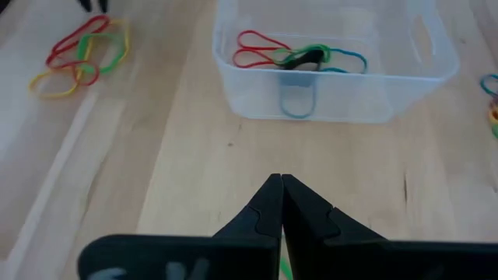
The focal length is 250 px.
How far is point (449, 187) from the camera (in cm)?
23.6
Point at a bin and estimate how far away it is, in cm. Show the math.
Location: (334, 78)
Endpoints: (215, 61), (458, 61)
Apparent size = 458 − 215 = 243 px
True size ≈ 19.1 cm
Distance from the camera = focal length × true size ÷ apparent size = 250 × 19.1 ÷ 243 = 19.7 cm
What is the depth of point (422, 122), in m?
0.27
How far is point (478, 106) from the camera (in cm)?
28.0
